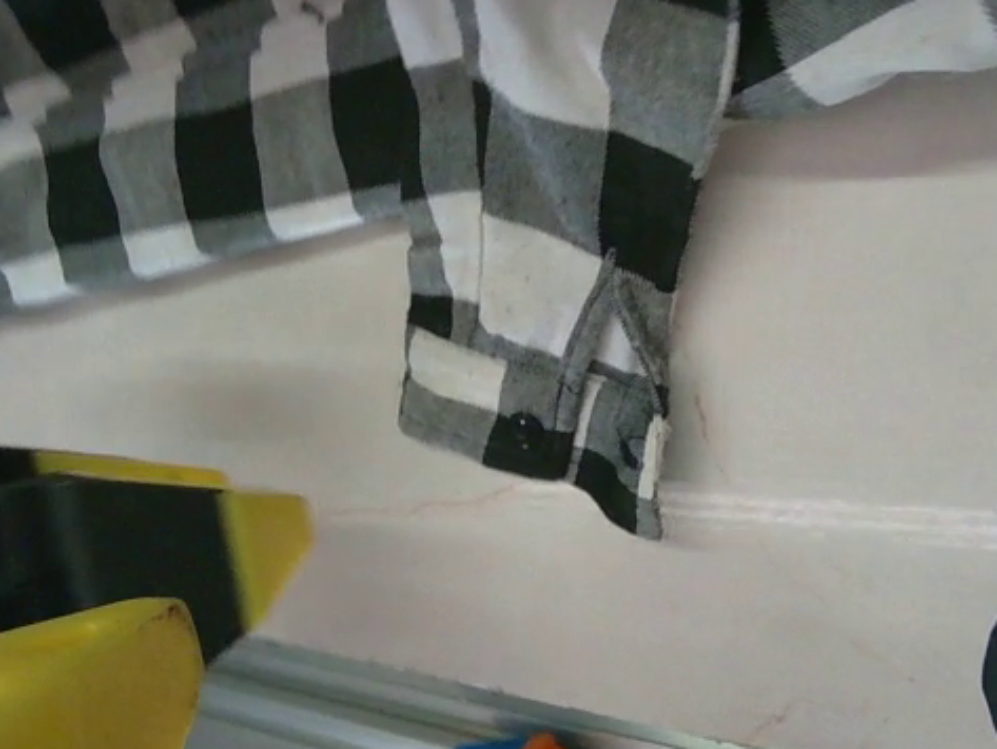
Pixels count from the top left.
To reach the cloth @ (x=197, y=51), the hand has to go left.
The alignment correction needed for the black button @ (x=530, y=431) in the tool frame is 0.020 metres to the left and 0.072 metres down.
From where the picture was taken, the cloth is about 0.295 metres away.
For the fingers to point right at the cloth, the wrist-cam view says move up.
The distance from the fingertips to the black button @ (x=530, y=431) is 0.174 metres.
